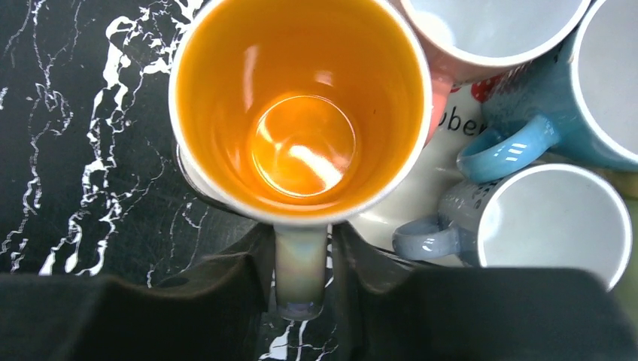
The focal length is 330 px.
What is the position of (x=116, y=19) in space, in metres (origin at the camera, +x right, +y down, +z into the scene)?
(-0.143, -0.117, 0.228)

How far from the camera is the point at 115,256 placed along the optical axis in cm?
23.6

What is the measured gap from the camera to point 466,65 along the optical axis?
0.425 feet

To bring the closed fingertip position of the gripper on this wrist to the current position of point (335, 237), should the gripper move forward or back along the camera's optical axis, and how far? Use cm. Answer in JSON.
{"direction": "back", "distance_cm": 3.7}

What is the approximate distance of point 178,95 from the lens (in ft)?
0.34

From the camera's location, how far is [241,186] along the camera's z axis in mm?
117

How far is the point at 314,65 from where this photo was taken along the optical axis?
139 millimetres

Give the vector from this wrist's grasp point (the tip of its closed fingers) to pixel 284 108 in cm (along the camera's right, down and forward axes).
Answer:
(-0.9, -5.4, 0.8)

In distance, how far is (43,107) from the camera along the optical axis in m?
0.23

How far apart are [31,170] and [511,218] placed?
1.107 feet

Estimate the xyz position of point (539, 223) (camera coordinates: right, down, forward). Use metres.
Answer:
(0.123, 0.022, 0.181)

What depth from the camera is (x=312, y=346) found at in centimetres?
23.9

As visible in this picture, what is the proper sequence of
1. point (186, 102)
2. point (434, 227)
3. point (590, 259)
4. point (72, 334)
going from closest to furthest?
point (72, 334), point (186, 102), point (590, 259), point (434, 227)

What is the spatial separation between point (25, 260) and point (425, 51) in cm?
29.8

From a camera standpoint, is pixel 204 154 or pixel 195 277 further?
pixel 204 154

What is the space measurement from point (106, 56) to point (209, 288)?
0.783 ft

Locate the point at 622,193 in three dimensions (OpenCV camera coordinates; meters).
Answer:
(0.157, 0.005, 0.167)

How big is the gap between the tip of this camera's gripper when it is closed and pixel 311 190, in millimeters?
17

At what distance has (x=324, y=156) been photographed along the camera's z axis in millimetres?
157

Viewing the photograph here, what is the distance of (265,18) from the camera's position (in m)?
0.12

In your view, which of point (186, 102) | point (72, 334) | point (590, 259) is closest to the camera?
point (72, 334)

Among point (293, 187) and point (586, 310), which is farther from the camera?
point (293, 187)

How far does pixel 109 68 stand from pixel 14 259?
15.5 centimetres

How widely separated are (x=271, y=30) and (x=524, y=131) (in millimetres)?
118

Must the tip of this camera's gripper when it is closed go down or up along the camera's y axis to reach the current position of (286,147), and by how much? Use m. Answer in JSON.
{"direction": "up", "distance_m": 0.035}

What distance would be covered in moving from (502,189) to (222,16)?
0.13m
